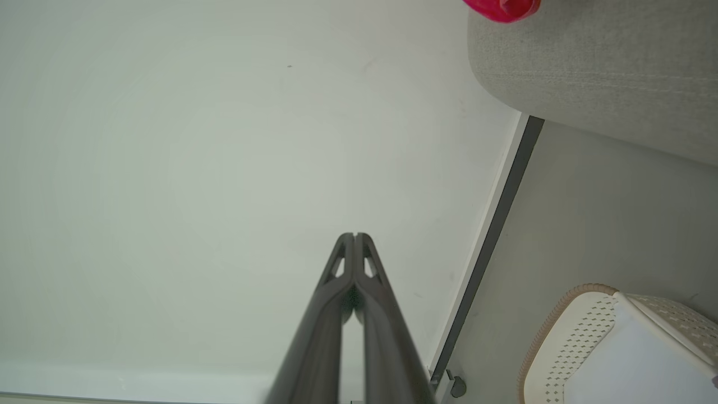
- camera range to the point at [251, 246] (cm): 76
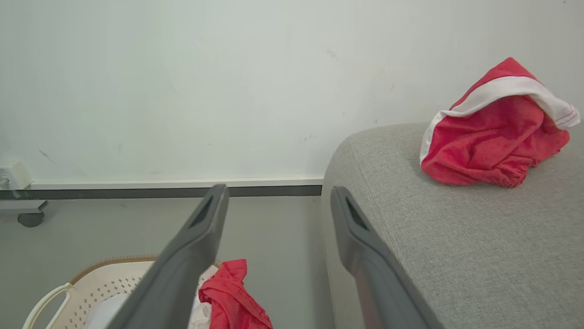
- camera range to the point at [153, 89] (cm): 69
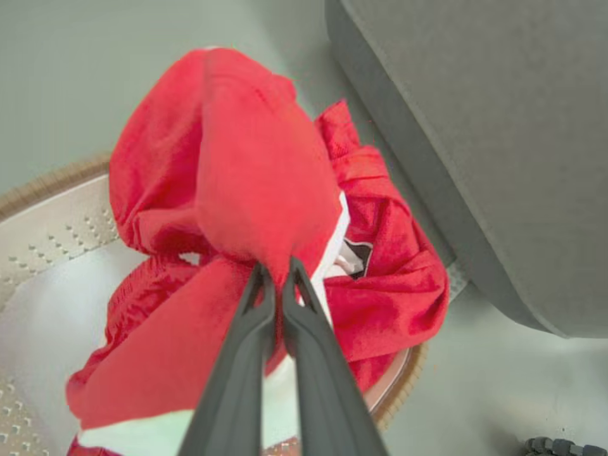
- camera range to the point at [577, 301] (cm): 34
